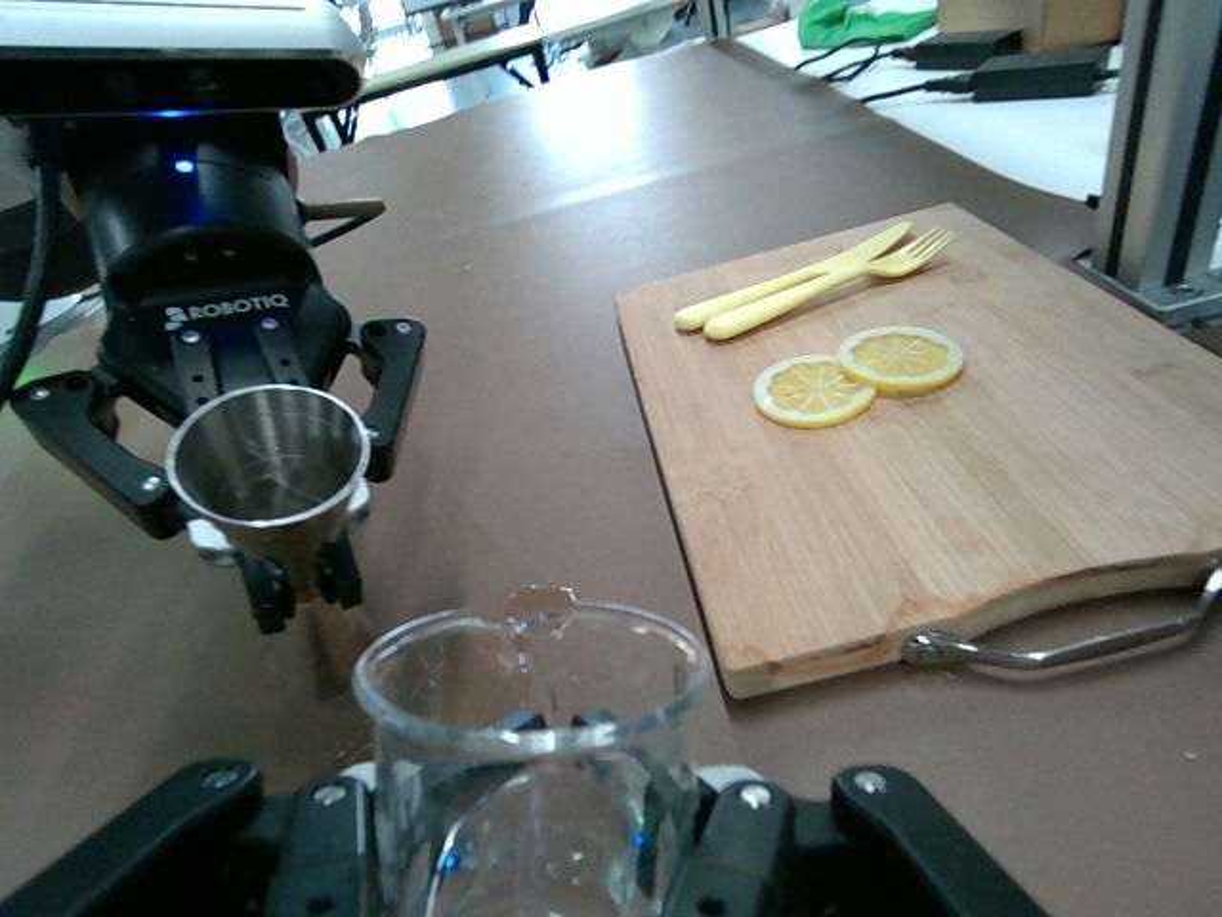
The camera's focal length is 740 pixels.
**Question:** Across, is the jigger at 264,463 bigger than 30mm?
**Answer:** yes

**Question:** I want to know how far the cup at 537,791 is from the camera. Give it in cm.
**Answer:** It's about 9.6cm away.

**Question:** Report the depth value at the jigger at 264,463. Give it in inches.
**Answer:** The depth is 8.4in.

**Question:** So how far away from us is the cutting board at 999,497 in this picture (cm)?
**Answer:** About 27.6cm.

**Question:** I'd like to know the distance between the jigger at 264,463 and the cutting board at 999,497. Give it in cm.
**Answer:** Around 25.4cm, point to point.

